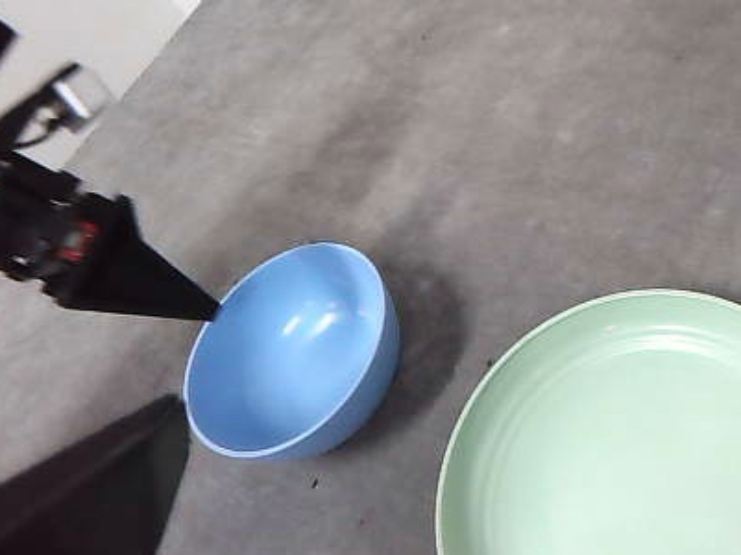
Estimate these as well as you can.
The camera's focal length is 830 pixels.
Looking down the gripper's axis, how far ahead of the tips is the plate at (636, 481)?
8.8 in
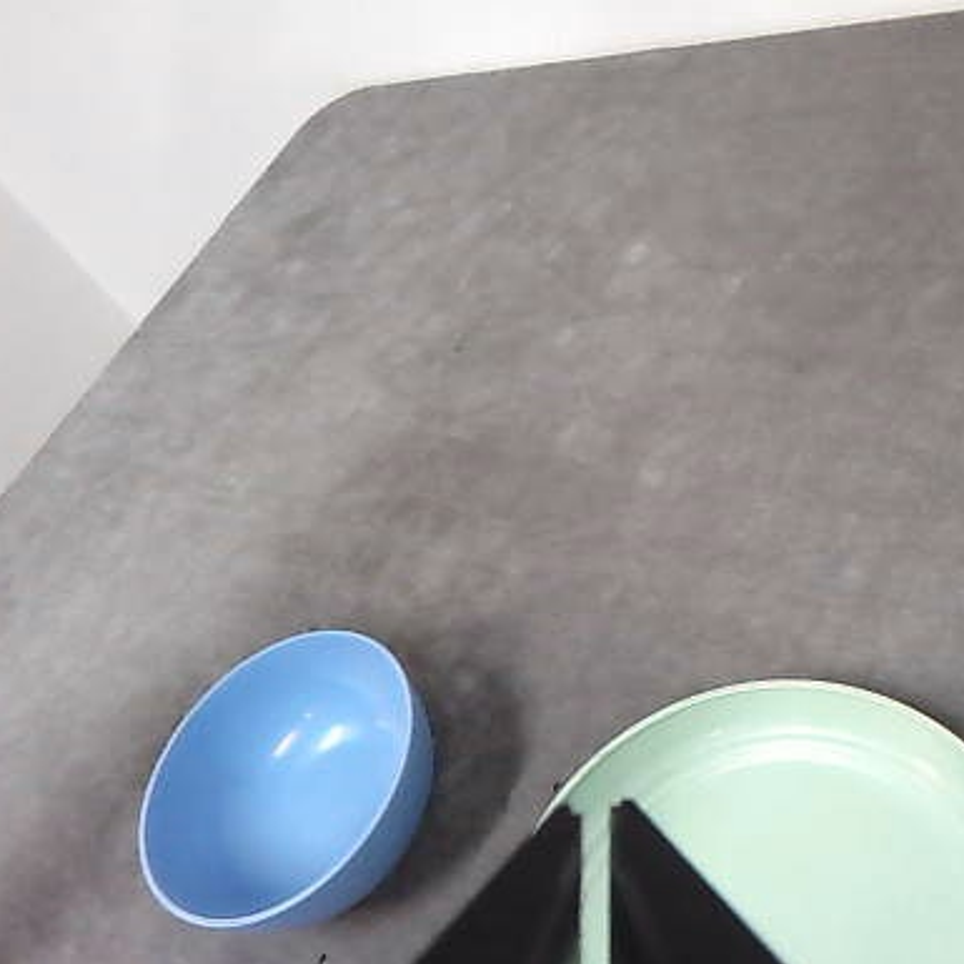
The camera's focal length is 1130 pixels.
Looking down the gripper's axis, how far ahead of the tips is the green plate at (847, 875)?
9.2 in
